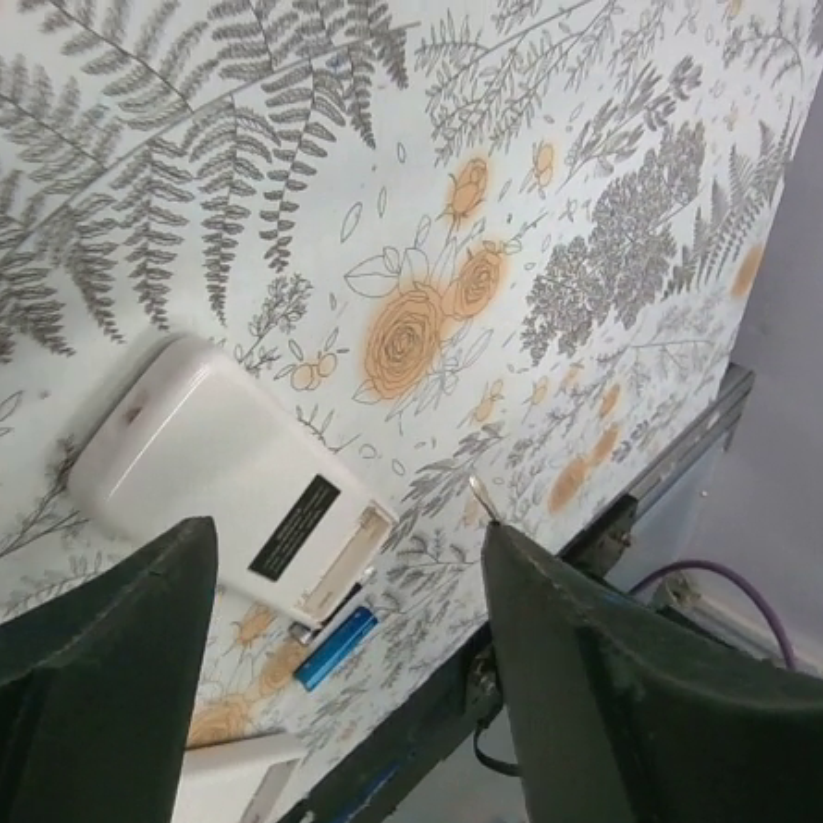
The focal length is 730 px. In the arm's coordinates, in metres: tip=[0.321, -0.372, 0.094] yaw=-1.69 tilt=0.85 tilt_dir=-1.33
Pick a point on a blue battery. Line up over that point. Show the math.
Blue battery: pixel (339, 646)
Going straight down, the gripper lands at: (182, 431)
Gap right in the picture ≈ 0.065 m
Gap up in the picture ≈ -0.145 m
Picture right, in the arm's axes = (cos(yaw), sin(yaw)) = (cos(-1.69), sin(-1.69)) = (-0.119, -0.993)
Picture up, in the arm's axes = (-sin(yaw), cos(yaw)) = (0.993, -0.119)
Move = gap right × picture right + gap up × picture up = 0.065 × (-0.119, -0.993) + (-0.145) × (0.993, -0.119) = (-0.152, -0.047) m
New position = tip + move = (0.321, -0.372) + (-0.152, -0.047) = (0.169, -0.419) m
Length of the move = √((-0.152)² + (-0.047)²) = 0.159 m
Lined up to begin with (within 0.02 m)? 0.159 ≥ 0.02, so no
